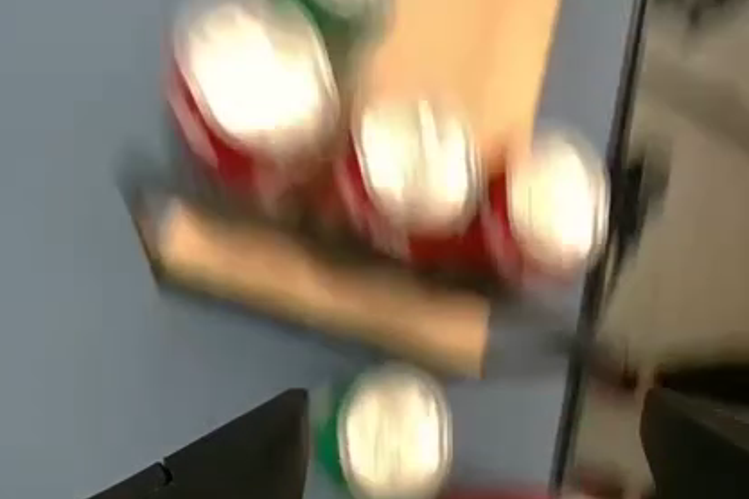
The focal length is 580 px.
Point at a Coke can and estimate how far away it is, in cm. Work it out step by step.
Pixel: (408, 166)
Edges: (381, 249), (438, 106)
Size in pixels = √((438 - 381)² + (249 - 106)²) = 154 px
True size ≈ 6.2 cm
Distance = focal length · true size / size in pixels = 580 · 6.2 / 154 = 23.4 cm
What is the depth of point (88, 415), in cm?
31.4
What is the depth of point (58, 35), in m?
0.329
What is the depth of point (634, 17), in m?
0.516
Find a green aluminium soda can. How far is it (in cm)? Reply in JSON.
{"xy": [379, 413], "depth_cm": 25.6}
